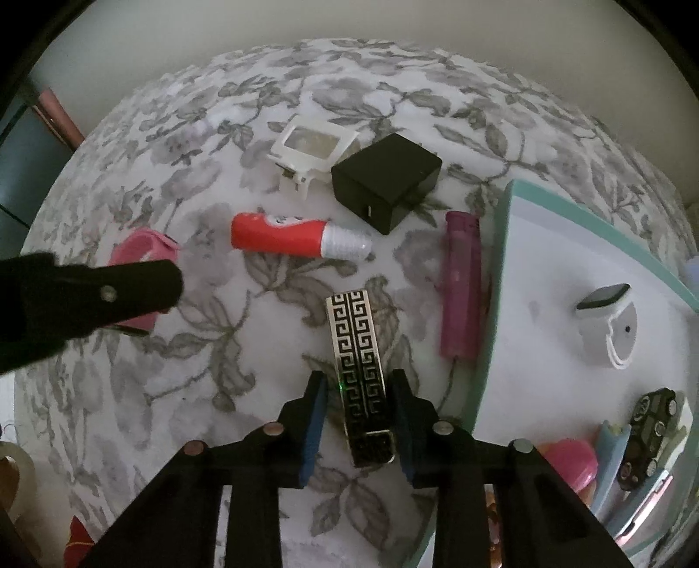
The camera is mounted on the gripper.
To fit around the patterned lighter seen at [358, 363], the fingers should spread 19mm.
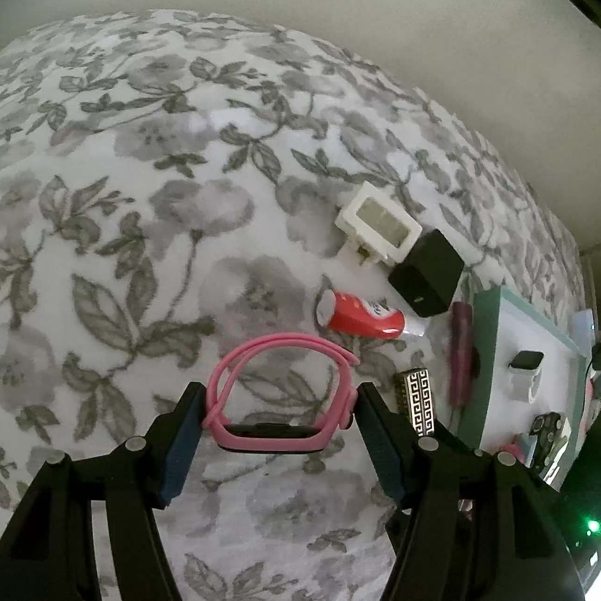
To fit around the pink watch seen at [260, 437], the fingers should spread 62mm.
